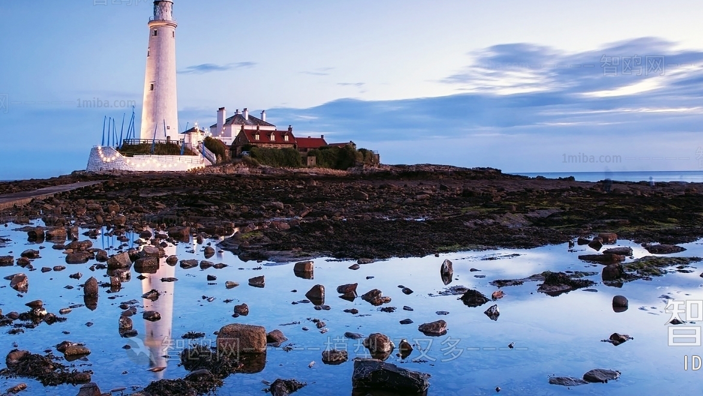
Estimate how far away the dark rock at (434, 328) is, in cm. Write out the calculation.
Edge pixels: (418, 330), (447, 324)
Real size ~ 39.4 cm
Size in the image = sqrt((447 - 418)**2 + (330 - 324)**2) = 30 px
Focal length ~ 560 px
Distance from the camera = focal length * real size / size in the image = 560 * 39.4 / 30 = 735.5 cm
